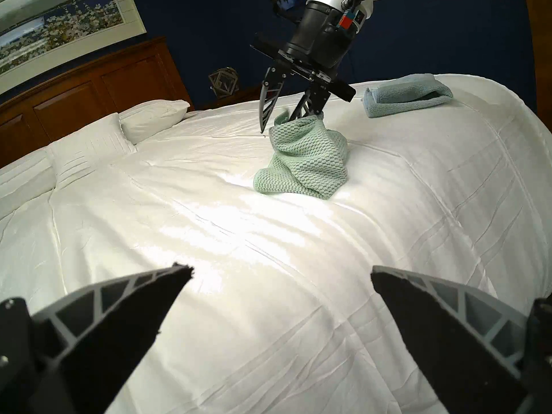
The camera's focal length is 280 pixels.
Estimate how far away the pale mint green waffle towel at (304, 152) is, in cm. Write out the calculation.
True span ~ 10.0 cm
Edge pixels: (298, 193), (310, 116)
Apparent span = sqrt((310 - 298)**2 + (193 - 116)**2) = 78 px
Distance = focal length * true span / apparent span = 280 * 10.0 / 78 = 35.9 cm
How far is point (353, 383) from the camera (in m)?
0.210
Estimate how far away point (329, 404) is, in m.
0.195
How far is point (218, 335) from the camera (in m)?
0.207
